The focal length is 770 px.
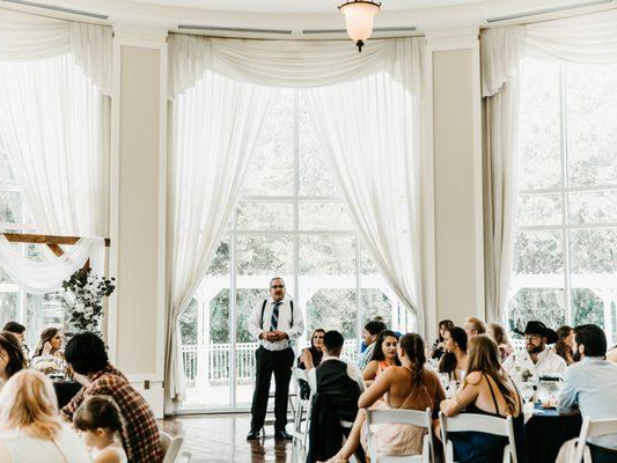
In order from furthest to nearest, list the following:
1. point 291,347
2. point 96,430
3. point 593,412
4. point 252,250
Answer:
point 252,250, point 291,347, point 593,412, point 96,430

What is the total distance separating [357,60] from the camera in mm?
9634

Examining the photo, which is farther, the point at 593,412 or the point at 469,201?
the point at 469,201

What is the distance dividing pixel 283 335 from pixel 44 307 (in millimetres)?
2790

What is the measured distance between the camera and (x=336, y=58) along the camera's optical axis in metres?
9.61

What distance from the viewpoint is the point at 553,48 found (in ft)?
29.7

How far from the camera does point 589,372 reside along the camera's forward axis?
4836 mm

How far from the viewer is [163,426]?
855cm

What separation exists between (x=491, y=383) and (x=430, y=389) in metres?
0.49

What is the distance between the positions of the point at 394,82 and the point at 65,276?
4.63 metres

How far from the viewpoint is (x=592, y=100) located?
368 inches

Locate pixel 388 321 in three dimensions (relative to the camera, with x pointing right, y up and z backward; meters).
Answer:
(1.03, -1.16, -9.92)

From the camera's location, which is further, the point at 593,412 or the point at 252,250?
the point at 252,250

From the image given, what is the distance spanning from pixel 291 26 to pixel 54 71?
113 inches

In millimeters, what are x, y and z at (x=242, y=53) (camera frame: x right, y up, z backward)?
(-825, 2220, -9561)

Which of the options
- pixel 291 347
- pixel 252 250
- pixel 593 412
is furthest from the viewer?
pixel 252 250

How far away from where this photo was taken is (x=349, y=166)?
9687mm

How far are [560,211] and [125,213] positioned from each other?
528 cm

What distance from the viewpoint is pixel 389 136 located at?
31.8ft

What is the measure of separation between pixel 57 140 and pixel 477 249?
16.8ft

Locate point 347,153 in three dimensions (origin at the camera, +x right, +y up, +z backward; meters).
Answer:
(0.50, 0.99, -9.69)

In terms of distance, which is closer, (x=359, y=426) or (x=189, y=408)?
(x=359, y=426)

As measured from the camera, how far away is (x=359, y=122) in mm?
9736
